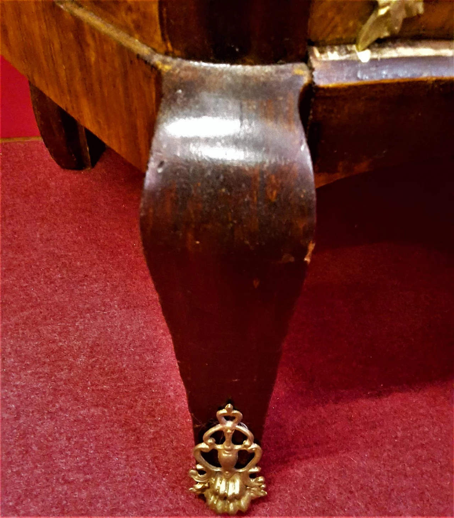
How much further away from here is point [321, 287] than the ornate brass ornament near [228, 476]?
[A] 7.0 inches
[B] 4.1 inches
Answer:
[A] 7.0 inches
In this photo, does point [149, 216] lie less than 7 inches from the point the shot was taken from?
[A] Yes
[B] No
Answer:
[B] No
Hey, which is nearer the camera, the wooden cabriole leg near [227, 228] or point [154, 402]?
[A] the wooden cabriole leg near [227, 228]
[B] point [154, 402]
Answer:
[A] the wooden cabriole leg near [227, 228]
What distance is point [228, 146] from the camera at?
[A] 60.9 inches
[B] 13.8 inches
[C] 29.0 inches
Answer:
[B] 13.8 inches
Judging from the image, how far is the ornate brass ornament near [228, 476] from the wooden cabriole leg near [227, 228]?
[A] 8.2 inches
[B] 85.3 inches
[C] 17.9 inches
[D] 39.1 inches
Answer:
[A] 8.2 inches
